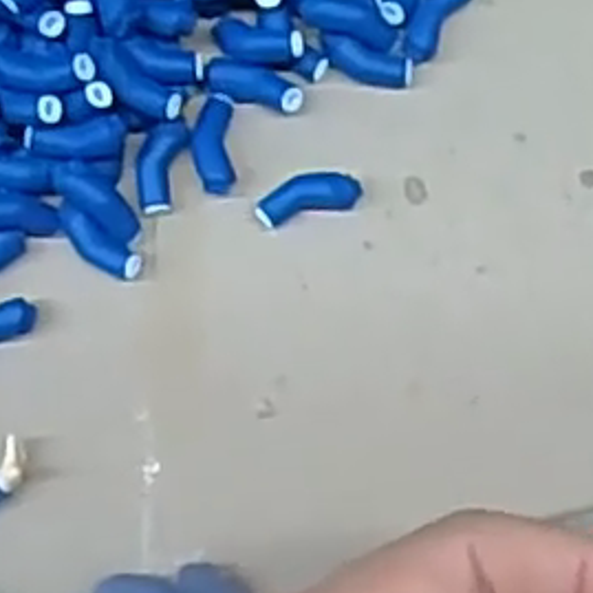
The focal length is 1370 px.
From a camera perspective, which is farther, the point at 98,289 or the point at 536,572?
the point at 98,289

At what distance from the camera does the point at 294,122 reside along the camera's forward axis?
1.089ft

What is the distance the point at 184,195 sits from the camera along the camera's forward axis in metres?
0.33

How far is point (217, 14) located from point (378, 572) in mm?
157

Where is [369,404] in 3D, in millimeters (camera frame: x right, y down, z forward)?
(17, 25, 318)

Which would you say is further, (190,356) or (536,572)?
(190,356)

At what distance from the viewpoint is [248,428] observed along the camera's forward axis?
31.9 cm

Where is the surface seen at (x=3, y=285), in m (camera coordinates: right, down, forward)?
(-0.069, -0.003, 0.327)

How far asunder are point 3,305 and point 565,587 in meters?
0.15

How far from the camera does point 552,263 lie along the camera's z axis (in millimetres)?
323

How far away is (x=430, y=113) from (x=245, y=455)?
0.307ft

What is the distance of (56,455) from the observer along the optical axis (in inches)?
12.65

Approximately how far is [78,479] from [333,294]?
0.07 metres

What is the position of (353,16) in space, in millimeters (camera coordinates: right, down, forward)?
(14, -67, 327)

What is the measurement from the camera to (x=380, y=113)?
33.2 cm

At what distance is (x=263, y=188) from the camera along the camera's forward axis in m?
0.33

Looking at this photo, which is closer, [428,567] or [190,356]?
[428,567]

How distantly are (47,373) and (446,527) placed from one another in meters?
0.12

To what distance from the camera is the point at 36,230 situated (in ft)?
1.08

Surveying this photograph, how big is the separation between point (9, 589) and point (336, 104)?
0.447 ft

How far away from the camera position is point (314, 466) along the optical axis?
0.31m
